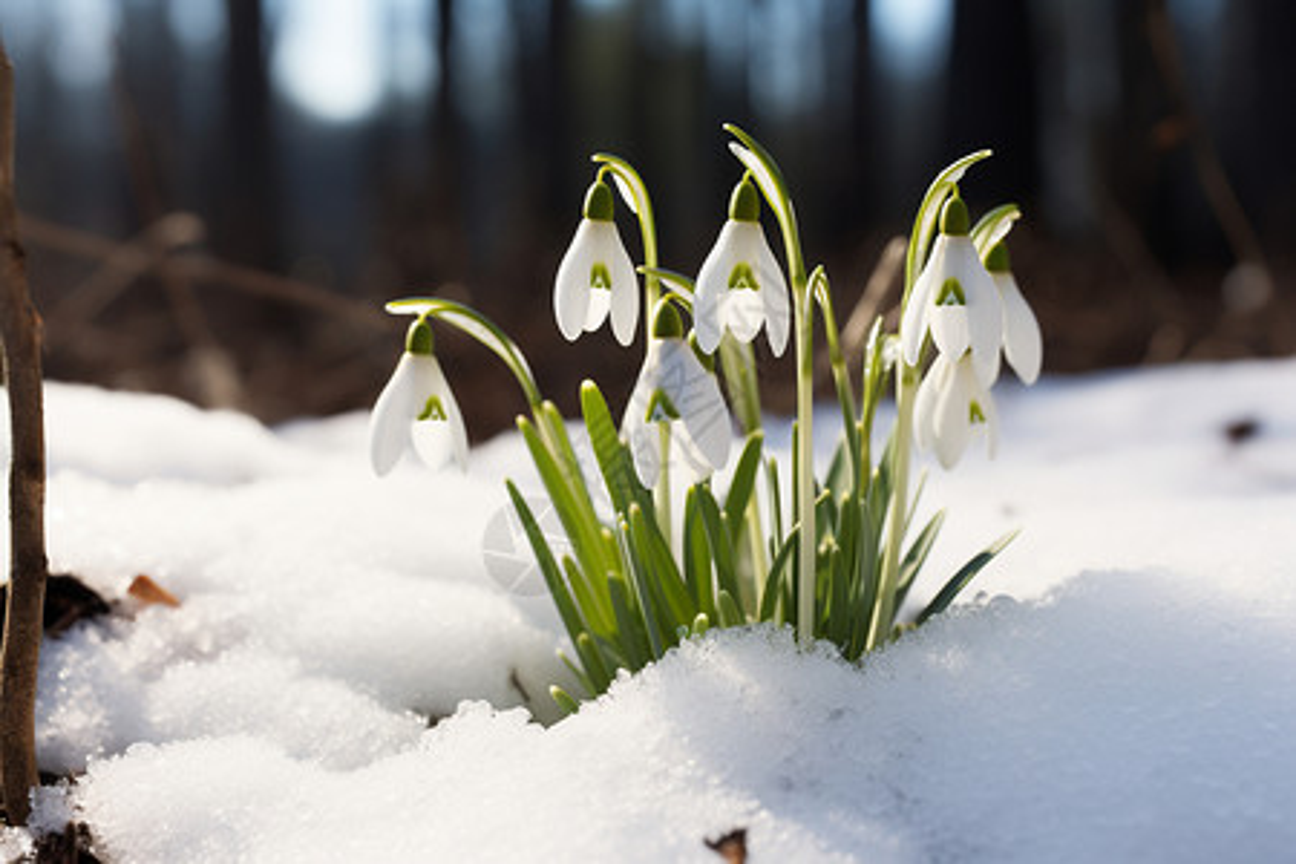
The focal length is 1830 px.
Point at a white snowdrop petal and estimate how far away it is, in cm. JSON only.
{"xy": [977, 306], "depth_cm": 36.4}
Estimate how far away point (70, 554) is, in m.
0.478
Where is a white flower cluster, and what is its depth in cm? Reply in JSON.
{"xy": [741, 312], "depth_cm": 37.2}
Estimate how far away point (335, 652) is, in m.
0.458
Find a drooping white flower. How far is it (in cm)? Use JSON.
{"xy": [954, 300], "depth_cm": 36.6}
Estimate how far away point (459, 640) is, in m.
0.463
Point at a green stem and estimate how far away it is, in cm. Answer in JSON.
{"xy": [807, 367], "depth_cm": 38.7}
